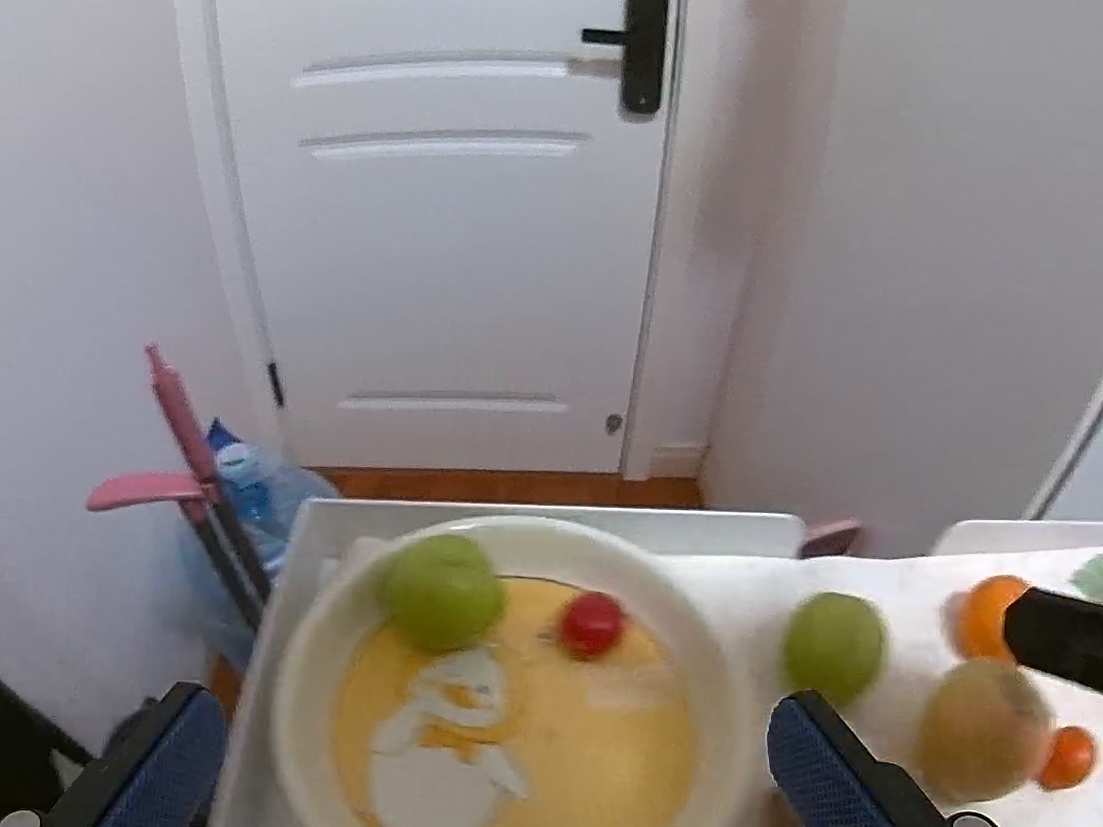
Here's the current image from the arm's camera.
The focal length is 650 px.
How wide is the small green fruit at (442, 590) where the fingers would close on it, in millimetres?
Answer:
50 millimetres
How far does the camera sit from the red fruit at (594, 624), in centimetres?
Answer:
28.5 centimetres
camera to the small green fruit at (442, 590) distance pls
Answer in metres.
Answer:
0.270 metres
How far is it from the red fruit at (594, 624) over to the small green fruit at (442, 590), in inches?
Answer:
2.8 inches
